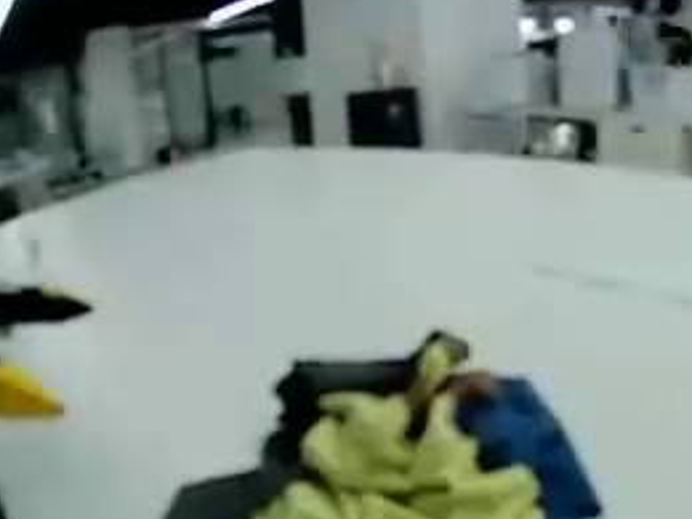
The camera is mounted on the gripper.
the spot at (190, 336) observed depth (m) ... 0.563
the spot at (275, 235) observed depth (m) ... 0.845
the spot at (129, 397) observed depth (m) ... 0.465
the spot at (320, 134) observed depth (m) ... 3.492
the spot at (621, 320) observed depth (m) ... 0.446
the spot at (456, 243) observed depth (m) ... 0.693
